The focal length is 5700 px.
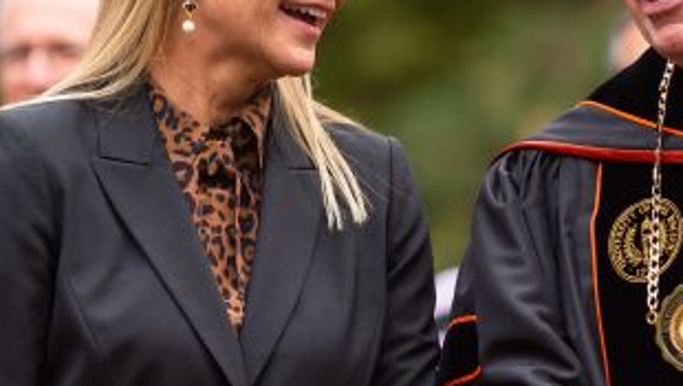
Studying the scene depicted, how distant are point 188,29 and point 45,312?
65 cm

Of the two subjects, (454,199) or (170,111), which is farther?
(454,199)

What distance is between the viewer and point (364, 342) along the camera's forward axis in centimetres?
941

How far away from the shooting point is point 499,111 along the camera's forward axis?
2456cm

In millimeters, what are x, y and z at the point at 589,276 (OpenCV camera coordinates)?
(424, 143, 9757)

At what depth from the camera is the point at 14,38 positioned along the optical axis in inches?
528

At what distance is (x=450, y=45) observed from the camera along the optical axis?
28.9 m

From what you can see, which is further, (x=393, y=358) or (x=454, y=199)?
(x=454, y=199)

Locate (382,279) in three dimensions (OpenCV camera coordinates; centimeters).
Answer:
(7, 14, 961)

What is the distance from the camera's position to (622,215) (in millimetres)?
9741

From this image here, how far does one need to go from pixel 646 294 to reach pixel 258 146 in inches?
27.5

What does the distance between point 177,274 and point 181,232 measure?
121 millimetres

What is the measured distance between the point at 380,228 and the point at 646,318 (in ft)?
1.58

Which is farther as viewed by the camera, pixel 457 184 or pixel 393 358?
pixel 457 184

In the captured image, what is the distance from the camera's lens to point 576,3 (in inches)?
1017

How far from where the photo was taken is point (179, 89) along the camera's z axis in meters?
9.56

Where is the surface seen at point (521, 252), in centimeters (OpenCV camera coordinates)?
(31, 10, 980)

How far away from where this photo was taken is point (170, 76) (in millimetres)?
9579

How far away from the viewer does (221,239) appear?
9352mm

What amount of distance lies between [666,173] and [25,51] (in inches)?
152

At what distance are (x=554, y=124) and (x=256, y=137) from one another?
0.77 meters
